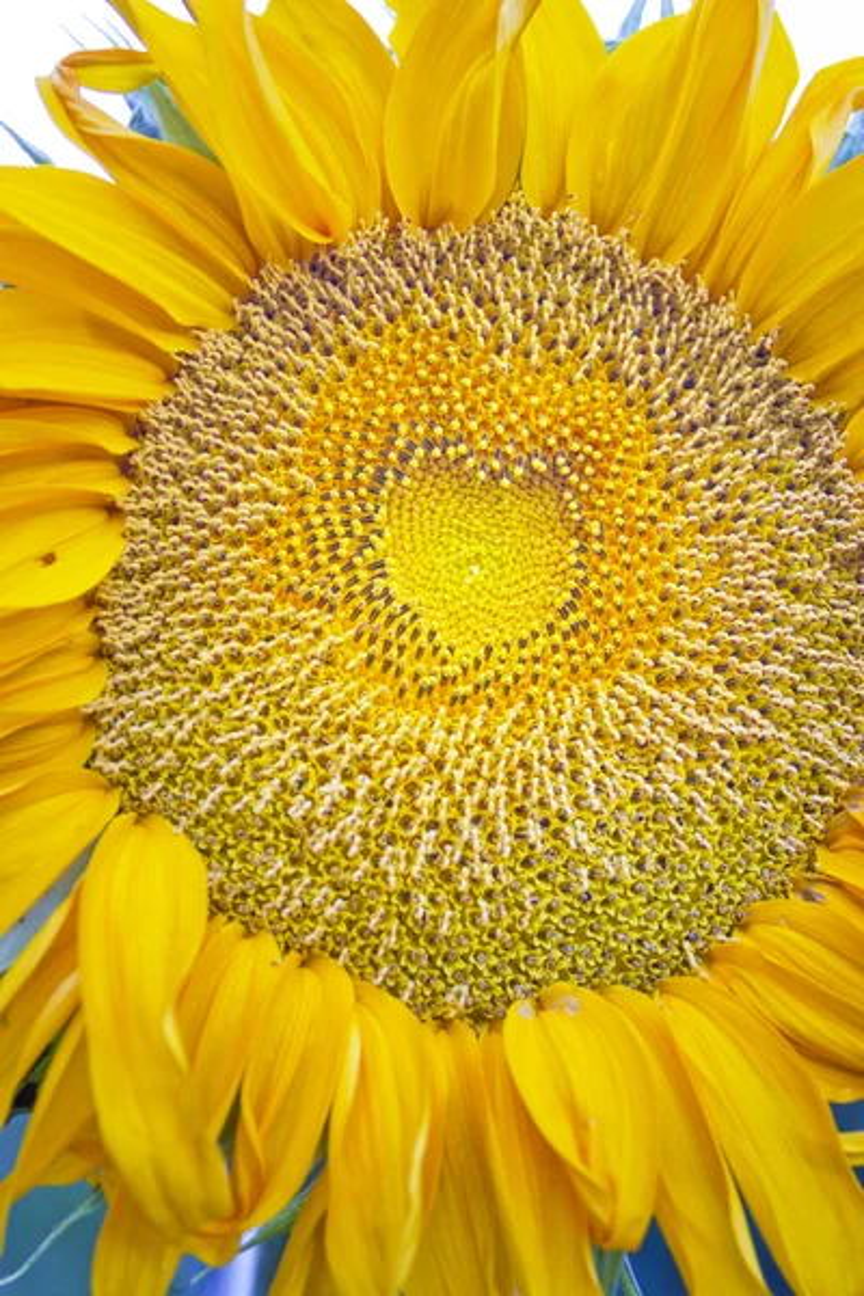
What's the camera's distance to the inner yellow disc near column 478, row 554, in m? Around 0.423 m.
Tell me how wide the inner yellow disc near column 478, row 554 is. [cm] Somewhere near 4.2 cm.
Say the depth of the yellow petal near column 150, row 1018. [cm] The yellow petal near column 150, row 1018 sits about 36.9 cm away.
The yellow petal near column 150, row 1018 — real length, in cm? Estimated 7.9 cm.
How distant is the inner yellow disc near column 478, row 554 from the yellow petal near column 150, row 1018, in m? Somewhere around 0.122 m.
